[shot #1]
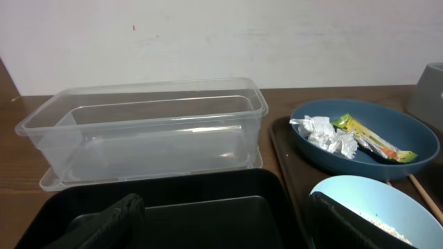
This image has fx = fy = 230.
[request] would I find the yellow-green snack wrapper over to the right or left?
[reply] right
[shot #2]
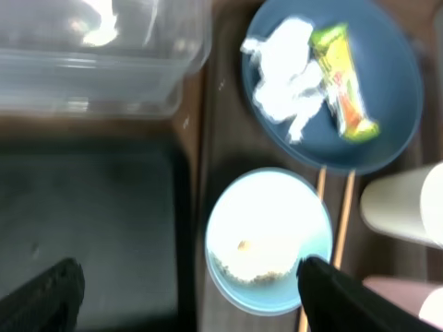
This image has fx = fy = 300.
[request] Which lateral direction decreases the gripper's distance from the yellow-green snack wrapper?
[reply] right
